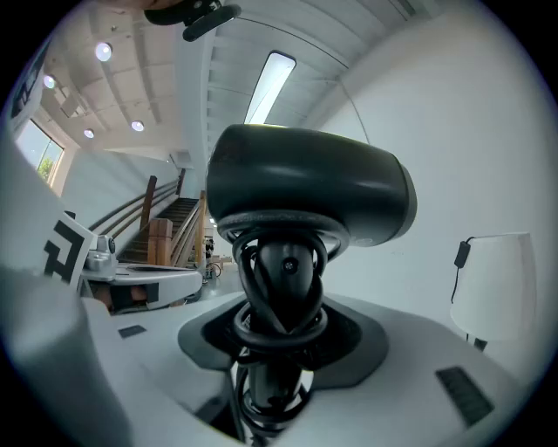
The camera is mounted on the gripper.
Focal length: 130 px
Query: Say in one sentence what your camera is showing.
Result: A dark cylindrical device on a stand wrapped in black cable sits on a white surface in a bright indoor space with a staircase in the background.
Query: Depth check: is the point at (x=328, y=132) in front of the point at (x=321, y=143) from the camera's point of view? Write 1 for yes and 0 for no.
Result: 0
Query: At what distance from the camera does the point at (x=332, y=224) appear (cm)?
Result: 7.8 centimeters
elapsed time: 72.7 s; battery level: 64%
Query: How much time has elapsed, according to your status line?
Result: 72.7 s
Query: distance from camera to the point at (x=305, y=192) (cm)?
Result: 7.1 centimeters
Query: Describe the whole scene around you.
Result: You are looking through a wide, fisheye-like view at a dark cylindrical device on a stand with black cable coiled around it. Behind it is a bright room with white walls, a staircase with railings on the left and a white ceiling with round lights and a long light panel. On the right there is a white, lampshade-like object with a small black item at its edge.
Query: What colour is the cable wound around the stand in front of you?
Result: Black
